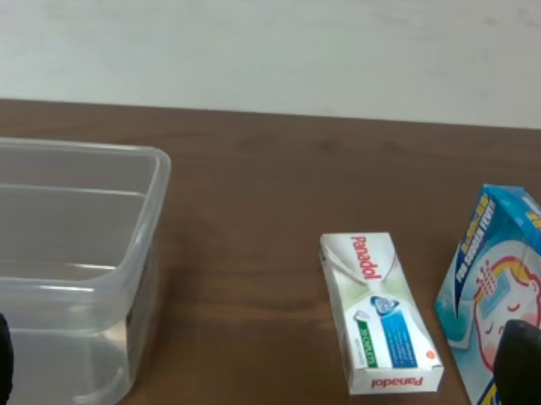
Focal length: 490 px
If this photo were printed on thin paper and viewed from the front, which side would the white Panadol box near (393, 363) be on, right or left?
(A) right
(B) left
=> (A) right
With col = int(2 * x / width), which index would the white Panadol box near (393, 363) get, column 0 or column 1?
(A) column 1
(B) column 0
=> (A) column 1
